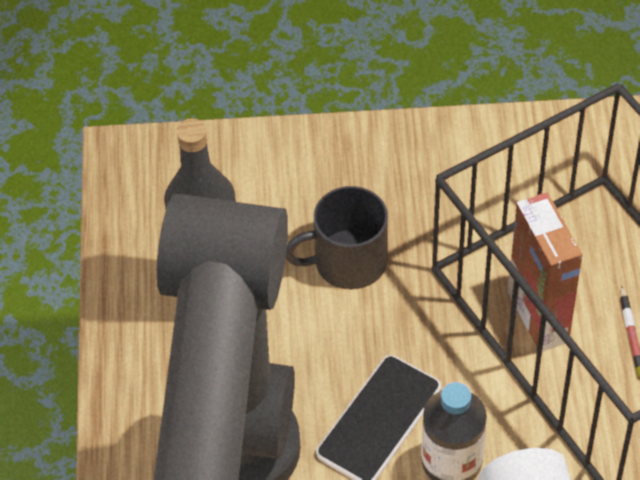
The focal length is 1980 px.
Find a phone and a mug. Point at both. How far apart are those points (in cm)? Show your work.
Phone: pixel (378, 419), depth ≈ 214.2 cm
Mug: pixel (347, 238), depth ≈ 228.6 cm
Difference in the image plane ≈ 19.9 cm
Depth difference = 228.6 - 214.2 = 14.4 cm
Total distance = √(difference in the image plane² + depth difference²) = √(19.9² + 14.4²) = 24.6 cm
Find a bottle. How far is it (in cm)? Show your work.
Position in the image: (453, 434)
Edge pixels: (422, 430), (485, 432)
Apparent size = √((485 - 422)² + (432 - 430)²) = 63 px
True size ≈ 6.5 cm
Depth = focal length × true size / apparent size = 1980 × 6.5 / 63 = 204.3 cm
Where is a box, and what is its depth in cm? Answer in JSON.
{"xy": [545, 265], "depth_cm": 207.2}
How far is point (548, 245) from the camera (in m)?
2.067
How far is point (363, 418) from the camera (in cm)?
214.4
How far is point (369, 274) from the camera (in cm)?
223.3
